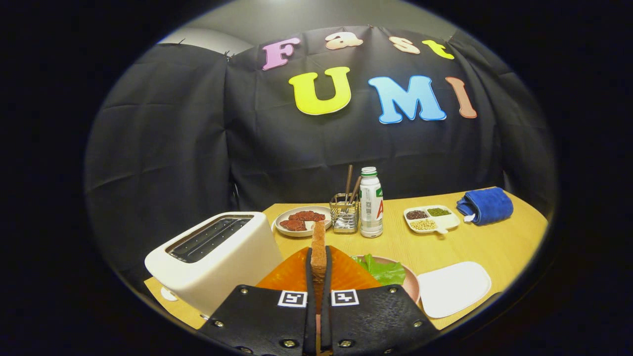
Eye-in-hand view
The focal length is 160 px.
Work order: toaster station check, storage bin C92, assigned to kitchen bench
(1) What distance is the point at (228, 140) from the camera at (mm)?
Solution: 837 mm
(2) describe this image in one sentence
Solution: A fisheye view of a gripper holding a thin brown slice over a table with a toaster, food plates, a bottle and a blue cloth, with colourful letters reading "Fast UMI" on a black curtain behind.
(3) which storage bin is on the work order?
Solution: Bin C92
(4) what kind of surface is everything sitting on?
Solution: A light wood-coloured table with a black curtain behind it.
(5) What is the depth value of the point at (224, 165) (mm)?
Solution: 831 mm
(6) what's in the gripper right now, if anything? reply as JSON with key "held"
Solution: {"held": "a brown slice that looks like bread or toast, seen edge-on"}
